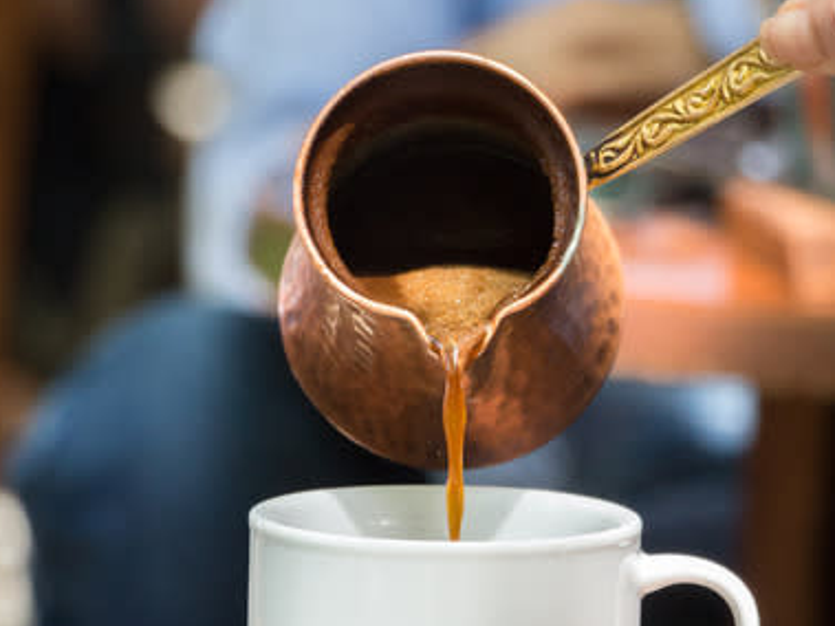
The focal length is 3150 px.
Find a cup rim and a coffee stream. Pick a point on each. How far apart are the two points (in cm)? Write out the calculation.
Cup rim: at (454, 549), depth ≈ 64.3 cm
Coffee stream: at (452, 340), depth ≈ 70.0 cm
Offset in the image plane ≈ 4.4 cm
Depth offset = 70.0 − 64.3 = 5.7 cm
Total distance = √(offset in the image plane² + depth offset²) = √(4.4² + 5.7²) = 7.2 cm
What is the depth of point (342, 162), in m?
0.709
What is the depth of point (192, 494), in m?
1.398
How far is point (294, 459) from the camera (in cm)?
139.3
